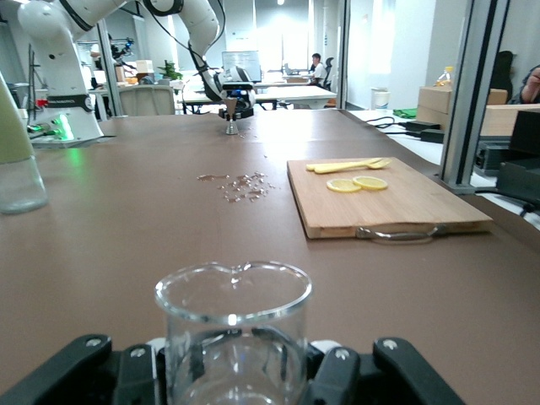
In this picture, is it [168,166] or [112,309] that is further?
[168,166]

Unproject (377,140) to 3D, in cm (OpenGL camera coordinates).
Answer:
(31.0, 18.7, -95.9)

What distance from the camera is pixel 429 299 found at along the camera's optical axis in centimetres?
30.0

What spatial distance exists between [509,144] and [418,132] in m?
0.448

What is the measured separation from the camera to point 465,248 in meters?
0.384

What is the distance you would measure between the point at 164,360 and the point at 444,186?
595 millimetres

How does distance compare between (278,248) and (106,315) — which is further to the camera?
(278,248)

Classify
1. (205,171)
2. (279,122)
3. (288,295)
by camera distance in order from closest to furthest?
(288,295), (205,171), (279,122)

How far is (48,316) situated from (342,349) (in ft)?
0.966

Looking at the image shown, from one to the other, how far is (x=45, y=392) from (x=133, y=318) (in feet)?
0.729

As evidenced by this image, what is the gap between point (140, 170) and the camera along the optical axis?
29.13 inches

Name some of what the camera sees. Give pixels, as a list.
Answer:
- beaker (232, 333)

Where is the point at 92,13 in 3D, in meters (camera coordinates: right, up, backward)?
(-0.530, 0.560, -0.952)

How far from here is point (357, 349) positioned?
24.9 centimetres

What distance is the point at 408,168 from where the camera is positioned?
632 mm

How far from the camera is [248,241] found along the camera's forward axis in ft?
1.359

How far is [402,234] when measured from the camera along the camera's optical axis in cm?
40.6

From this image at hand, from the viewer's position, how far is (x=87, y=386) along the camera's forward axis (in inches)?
3.74
